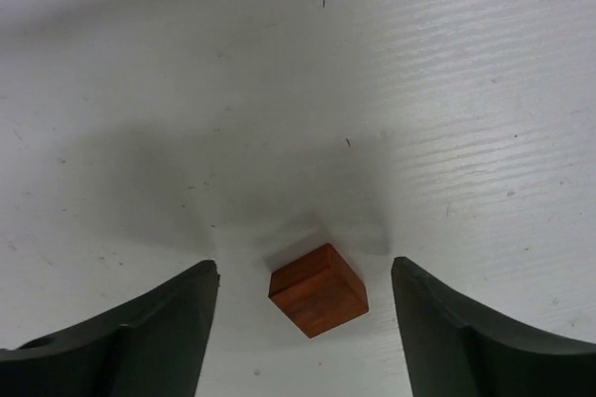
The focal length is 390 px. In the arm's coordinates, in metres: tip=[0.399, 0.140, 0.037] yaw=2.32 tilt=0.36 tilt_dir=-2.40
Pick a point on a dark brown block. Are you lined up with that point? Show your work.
Dark brown block: pixel (317, 289)
Spot straight below the gripper: (304, 266)
Offset right in the image ≈ 0.005 m
Offset up in the image ≈ -0.008 m
Image right, in the arm's axes = (cos(yaw), sin(yaw)) = (cos(2.32), sin(2.32)) = (-0.681, 0.732)
Image up, in the arm's axes = (-sin(yaw), cos(yaw)) = (-0.732, -0.681)
Move = offset right × image right + offset up × image up = 0.005 × (-0.681, 0.732) + (-0.008) × (-0.732, -0.681) = (0.002, 0.009) m
Goal = tip + move = (0.399, 0.140) + (0.002, 0.009) = (0.401, 0.149) m
Distance to move = √(0.002² + 0.009²) = 0.009 m
Lined up (within 0.02 m)? 0.009 < 0.02, so yes
